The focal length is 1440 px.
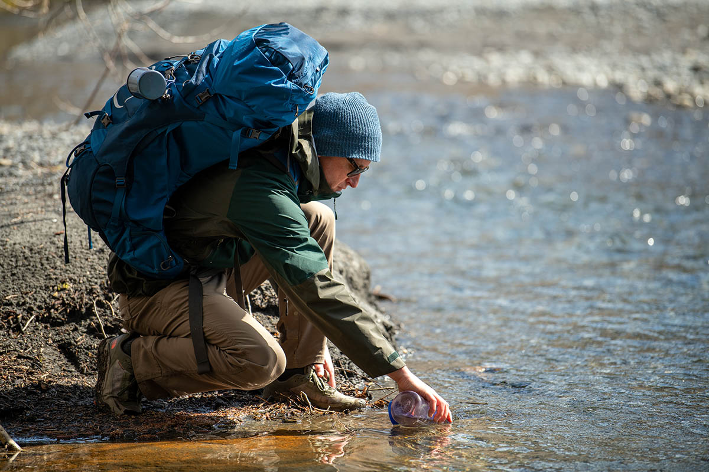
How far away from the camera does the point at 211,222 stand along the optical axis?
19.4 ft

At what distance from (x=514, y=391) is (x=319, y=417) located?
140cm

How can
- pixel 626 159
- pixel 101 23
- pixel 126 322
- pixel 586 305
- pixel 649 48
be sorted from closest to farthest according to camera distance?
pixel 126 322
pixel 586 305
pixel 626 159
pixel 649 48
pixel 101 23

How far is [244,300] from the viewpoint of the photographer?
7.36 meters

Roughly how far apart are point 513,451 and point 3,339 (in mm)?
2742

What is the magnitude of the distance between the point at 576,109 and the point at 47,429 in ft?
75.8

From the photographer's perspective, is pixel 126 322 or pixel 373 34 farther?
pixel 373 34

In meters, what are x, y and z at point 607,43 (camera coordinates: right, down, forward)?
(6.91, -5.26, 39.53)

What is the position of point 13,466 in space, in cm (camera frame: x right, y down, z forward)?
(-133, 90, 564)

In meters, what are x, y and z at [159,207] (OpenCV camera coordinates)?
(-0.78, -0.11, 5.75)

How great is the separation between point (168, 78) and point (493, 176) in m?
14.9

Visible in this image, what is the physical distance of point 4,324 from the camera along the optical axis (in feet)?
24.5

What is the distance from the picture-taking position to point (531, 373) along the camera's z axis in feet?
27.6

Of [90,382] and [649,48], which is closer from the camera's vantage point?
[90,382]

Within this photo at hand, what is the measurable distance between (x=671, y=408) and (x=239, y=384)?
230 centimetres

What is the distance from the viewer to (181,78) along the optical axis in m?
5.75

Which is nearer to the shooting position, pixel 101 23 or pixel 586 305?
pixel 586 305

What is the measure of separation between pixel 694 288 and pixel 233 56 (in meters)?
7.15

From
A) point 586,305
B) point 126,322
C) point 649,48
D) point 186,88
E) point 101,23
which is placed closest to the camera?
point 186,88

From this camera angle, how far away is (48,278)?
25.8 feet

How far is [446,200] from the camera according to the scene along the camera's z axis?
18.2 m

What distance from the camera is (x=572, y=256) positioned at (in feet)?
45.3

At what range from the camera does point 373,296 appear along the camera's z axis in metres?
10.6
